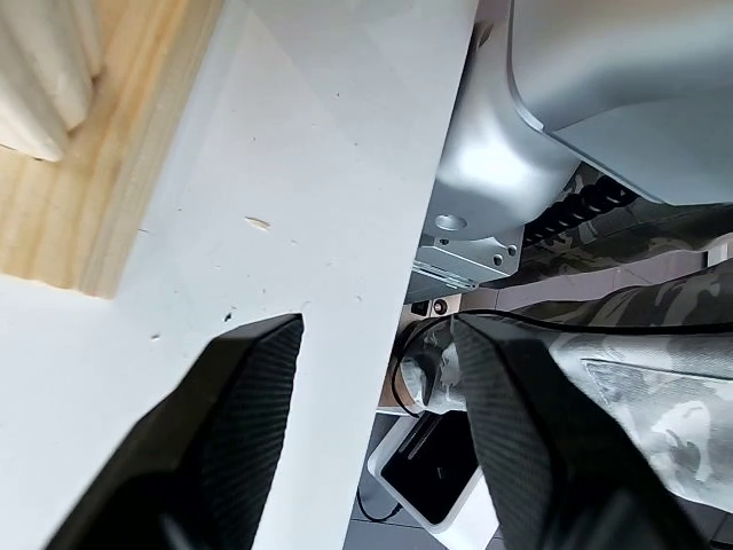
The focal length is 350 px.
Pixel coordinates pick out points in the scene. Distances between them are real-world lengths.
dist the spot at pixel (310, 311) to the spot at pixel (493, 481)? About 9.1 cm.
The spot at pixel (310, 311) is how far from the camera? Approximately 14.1 cm.
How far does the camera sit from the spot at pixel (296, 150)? Roughly 14.5 cm.
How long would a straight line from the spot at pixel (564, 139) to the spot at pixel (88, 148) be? ~17.0 cm
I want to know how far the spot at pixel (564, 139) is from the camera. Its depth is about 14.1 cm.
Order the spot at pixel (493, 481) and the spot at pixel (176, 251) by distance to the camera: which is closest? The nearer one is the spot at pixel (493, 481).
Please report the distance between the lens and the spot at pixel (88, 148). Roughly 10.8 cm.
